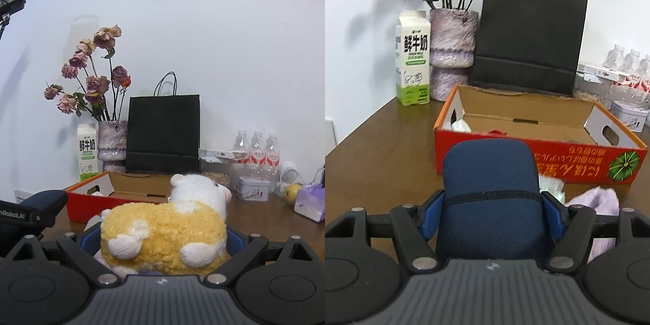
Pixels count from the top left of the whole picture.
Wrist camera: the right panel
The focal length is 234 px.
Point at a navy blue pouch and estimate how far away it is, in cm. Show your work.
Location: (490, 179)
Edge pixels: (443, 200), (542, 199)
Size in the image = sqrt((542 - 443)^2 + (200 - 199)^2) = 99 px
Actual size: about 5.8 cm
Distance from the camera = focal length * actual size / size in the image = 234 * 5.8 / 99 = 13.7 cm
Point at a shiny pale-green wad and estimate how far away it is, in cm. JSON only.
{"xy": [553, 184], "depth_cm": 24.0}
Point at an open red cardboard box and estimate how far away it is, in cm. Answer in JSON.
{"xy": [573, 159], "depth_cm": 31.3}
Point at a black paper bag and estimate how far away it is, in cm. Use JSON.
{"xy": [529, 38], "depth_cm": 52.0}
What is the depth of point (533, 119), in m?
0.527
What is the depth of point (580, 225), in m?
0.082
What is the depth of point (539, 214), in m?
0.121
